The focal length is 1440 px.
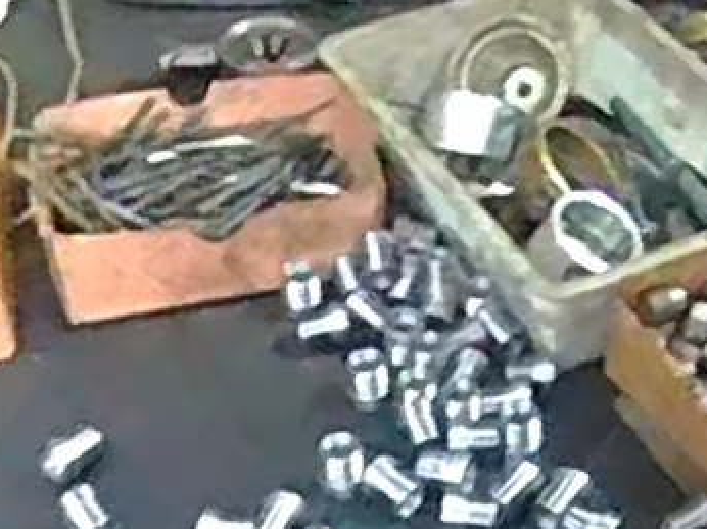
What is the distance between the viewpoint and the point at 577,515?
601mm

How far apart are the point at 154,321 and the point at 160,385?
52 mm

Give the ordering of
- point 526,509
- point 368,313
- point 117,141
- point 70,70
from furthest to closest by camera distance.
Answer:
point 70,70 > point 117,141 > point 368,313 > point 526,509

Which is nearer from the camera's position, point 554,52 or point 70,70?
point 554,52

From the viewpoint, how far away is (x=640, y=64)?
0.821 m

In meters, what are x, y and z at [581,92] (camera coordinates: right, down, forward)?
(0.135, -0.102, 0.854)

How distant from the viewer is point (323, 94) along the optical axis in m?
0.805

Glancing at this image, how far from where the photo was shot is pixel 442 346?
68.6 centimetres

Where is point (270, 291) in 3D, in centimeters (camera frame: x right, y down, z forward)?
(-4.2, 1.4, 73.6)

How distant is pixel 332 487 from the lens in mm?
623

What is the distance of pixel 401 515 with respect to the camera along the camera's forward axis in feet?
2.006

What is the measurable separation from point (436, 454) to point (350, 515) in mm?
51

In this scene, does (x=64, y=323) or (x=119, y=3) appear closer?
(x=64, y=323)

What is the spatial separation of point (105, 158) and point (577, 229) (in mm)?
259

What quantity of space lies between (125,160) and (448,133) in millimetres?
176

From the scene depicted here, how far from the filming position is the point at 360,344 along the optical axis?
696 mm

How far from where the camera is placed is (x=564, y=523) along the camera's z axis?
601 millimetres

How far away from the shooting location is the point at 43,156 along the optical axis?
2.492 feet

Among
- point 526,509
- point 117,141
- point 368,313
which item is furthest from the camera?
point 117,141

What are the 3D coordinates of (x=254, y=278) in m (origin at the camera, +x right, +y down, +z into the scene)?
(-0.050, 0.007, 0.740)

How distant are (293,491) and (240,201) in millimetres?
207

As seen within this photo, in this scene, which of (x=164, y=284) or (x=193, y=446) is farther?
(x=164, y=284)
